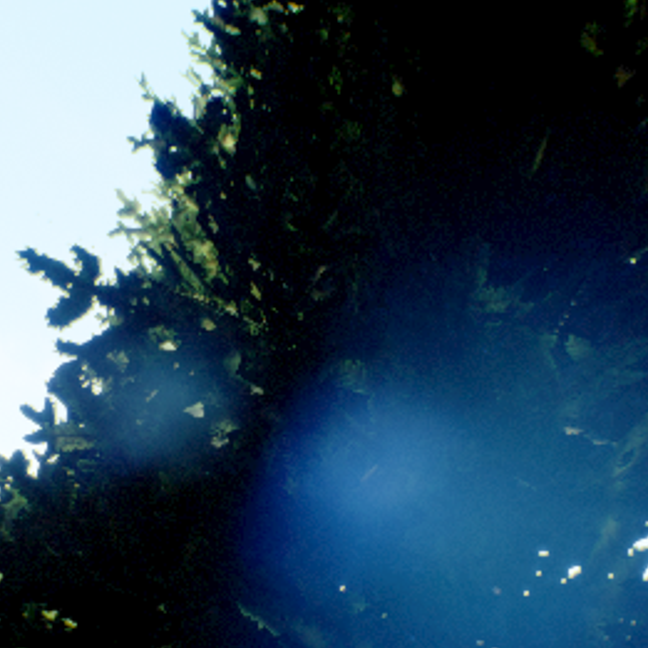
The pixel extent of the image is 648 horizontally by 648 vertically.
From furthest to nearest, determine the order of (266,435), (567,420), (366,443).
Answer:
(266,435), (567,420), (366,443)

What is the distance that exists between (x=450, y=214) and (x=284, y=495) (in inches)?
85.7

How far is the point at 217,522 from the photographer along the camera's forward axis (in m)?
2.93

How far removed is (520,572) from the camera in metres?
3.10

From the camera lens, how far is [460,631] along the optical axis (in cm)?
324

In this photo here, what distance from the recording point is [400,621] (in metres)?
3.01

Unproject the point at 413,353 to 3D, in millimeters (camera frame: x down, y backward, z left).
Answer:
(112, -2583, -282)

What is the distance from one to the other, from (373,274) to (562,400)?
104cm

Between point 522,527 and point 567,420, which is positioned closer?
point 522,527

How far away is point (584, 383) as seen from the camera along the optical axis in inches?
134

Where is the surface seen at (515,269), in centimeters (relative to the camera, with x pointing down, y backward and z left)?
(-28, -477, -109)

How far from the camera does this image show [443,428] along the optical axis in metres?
2.74

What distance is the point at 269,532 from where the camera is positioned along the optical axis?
313 centimetres

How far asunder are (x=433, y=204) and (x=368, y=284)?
1376 mm

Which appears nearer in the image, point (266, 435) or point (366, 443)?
point (366, 443)

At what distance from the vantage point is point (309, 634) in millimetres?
2582

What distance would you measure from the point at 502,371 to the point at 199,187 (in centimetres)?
155

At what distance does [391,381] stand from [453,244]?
2.48 meters

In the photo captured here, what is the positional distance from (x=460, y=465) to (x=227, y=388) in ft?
4.61

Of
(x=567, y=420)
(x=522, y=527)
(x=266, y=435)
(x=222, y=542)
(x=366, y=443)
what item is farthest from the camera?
(x=266, y=435)

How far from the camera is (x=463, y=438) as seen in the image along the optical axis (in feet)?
12.8

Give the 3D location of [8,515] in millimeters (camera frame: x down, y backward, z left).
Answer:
(959, -3746, 1567)
